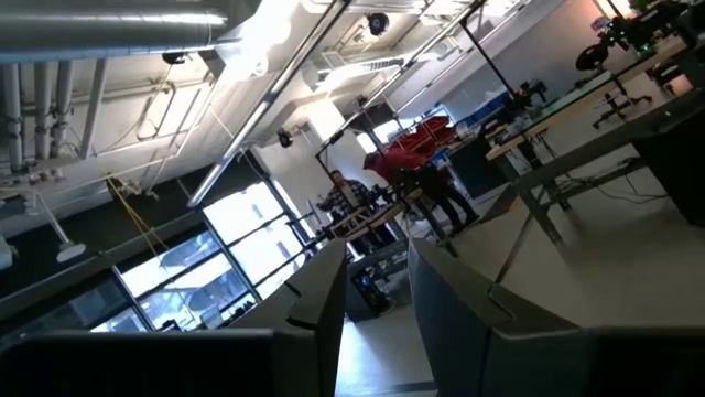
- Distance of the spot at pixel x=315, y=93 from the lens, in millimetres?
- 5430 mm.
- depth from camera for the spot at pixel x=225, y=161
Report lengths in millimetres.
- 5203 mm.
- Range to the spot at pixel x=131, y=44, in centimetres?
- 222.2 cm.
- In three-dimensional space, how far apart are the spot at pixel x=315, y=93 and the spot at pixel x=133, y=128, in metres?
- 2.503 m.
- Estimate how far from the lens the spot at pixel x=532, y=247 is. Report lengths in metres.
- 2.759 m.
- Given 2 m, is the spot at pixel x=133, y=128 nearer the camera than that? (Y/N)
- N.
